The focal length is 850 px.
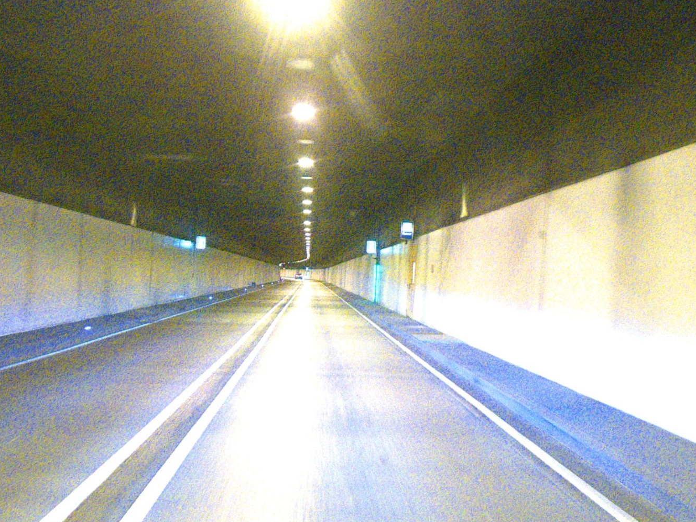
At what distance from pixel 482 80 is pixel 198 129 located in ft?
27.4

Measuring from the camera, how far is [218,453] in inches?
286

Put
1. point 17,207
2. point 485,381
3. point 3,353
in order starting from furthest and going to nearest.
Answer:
point 17,207 > point 3,353 > point 485,381

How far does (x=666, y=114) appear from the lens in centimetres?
868

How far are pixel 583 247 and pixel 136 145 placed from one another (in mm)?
15879

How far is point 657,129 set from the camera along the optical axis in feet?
29.2

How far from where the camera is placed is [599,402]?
9.74 metres

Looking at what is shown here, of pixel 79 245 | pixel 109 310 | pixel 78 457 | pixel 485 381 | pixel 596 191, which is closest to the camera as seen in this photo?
pixel 78 457

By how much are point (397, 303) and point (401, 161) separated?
881cm

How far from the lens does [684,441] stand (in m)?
7.43

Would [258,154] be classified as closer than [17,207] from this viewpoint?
No

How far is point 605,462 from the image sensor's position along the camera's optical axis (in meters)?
7.04

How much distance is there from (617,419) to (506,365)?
520 centimetres

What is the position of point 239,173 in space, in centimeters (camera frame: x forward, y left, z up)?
(3036, 390, 299)

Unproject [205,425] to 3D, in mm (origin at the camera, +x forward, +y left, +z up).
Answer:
(8519, 1443, -1589)

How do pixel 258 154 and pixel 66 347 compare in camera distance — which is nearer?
pixel 66 347

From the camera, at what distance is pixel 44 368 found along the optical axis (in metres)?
13.5

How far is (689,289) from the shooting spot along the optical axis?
26.2 ft

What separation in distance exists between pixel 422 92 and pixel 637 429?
32.1ft

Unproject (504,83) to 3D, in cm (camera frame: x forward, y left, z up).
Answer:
(1571, -289, 313)

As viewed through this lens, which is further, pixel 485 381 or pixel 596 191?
pixel 485 381

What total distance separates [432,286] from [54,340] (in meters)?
11.2

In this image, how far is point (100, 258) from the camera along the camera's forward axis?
949 inches
